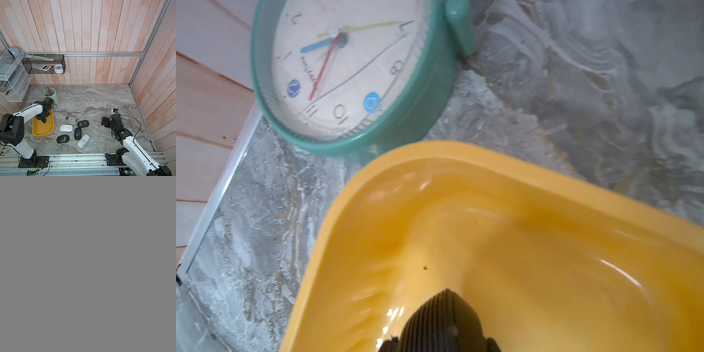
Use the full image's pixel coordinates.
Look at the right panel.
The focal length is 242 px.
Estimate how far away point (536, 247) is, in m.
0.130
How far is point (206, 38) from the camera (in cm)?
20.9
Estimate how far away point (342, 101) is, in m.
0.133
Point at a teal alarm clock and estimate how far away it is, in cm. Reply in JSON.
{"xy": [352, 63], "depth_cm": 13.1}
